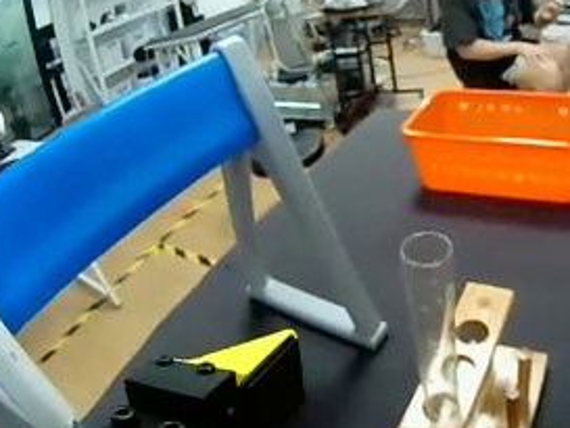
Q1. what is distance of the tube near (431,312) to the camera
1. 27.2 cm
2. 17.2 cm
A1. 2. 17.2 cm

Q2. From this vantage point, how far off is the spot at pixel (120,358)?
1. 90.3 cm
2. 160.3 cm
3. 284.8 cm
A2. 2. 160.3 cm

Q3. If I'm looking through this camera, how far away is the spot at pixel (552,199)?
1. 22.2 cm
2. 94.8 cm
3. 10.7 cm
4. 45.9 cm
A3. 4. 45.9 cm

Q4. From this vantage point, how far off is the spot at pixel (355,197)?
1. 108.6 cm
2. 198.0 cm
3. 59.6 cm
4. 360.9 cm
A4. 3. 59.6 cm

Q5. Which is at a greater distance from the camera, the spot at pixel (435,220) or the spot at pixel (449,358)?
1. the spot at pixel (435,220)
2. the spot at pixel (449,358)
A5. 1. the spot at pixel (435,220)

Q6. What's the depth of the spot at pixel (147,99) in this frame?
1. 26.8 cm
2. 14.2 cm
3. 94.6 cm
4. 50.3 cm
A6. 1. 26.8 cm

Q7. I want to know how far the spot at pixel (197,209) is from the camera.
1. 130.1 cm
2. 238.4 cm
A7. 2. 238.4 cm

